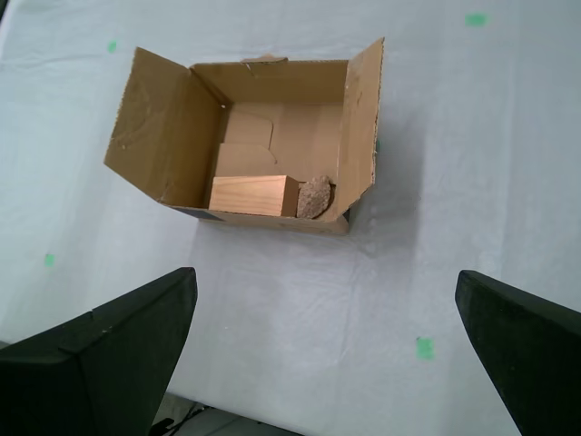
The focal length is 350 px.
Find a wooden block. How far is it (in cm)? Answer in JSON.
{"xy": [270, 195], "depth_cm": 45.8}
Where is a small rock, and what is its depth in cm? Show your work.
Location: (315, 191)
Edges: (299, 197), (329, 197)
Size in pixels = 329 - 299 = 30 px
Physical size ≈ 4.2 cm
Depth = focal length * physical size / size in pixels = 350 * 4.2 / 30 = 49.0 cm
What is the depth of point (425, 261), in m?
0.450
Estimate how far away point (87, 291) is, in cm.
57.6
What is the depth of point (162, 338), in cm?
8.5
